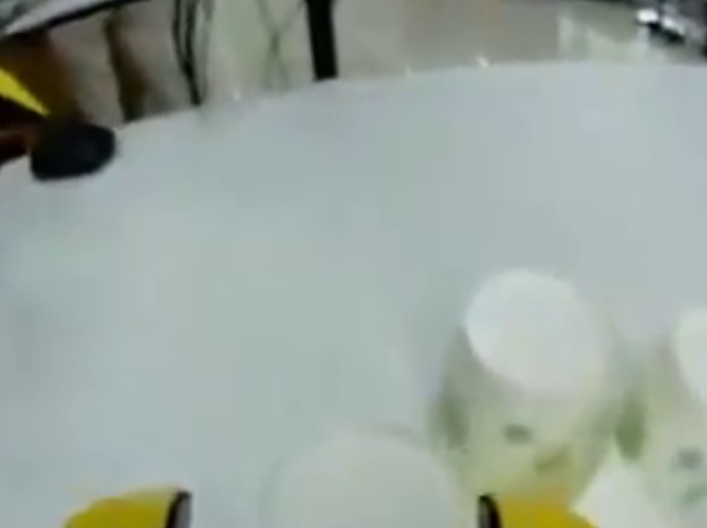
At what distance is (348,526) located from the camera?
10.7cm

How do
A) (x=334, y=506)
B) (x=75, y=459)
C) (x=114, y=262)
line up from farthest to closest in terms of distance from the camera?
(x=114, y=262) > (x=75, y=459) > (x=334, y=506)

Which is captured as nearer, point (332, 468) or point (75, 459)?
point (332, 468)

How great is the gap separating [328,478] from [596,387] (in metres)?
0.090

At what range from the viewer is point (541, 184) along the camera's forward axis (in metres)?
0.358

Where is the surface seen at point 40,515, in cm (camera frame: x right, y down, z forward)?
(-14.9, 11.9, 17.7)

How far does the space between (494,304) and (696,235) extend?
26.6 cm

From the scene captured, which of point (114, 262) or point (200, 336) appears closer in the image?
point (200, 336)

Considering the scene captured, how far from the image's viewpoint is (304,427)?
218 millimetres

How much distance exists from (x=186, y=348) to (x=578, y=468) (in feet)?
0.659

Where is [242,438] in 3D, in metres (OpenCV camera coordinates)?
(-0.051, 0.081, 0.214)

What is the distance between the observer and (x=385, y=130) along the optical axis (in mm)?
425

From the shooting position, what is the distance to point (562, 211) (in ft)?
1.091

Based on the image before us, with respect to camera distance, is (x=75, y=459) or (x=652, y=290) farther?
(x=652, y=290)

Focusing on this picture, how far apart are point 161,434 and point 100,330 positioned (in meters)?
0.088

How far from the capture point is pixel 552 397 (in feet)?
0.459

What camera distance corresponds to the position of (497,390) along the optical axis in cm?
14.8

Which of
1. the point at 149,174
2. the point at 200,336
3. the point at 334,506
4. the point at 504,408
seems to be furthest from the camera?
the point at 149,174

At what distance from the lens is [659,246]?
0.996 ft

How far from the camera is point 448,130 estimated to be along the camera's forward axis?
0.423 meters

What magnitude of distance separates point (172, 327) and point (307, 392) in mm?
90

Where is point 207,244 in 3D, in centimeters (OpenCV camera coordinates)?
(-9.7, -1.4, 31.7)

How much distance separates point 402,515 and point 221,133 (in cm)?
39.8
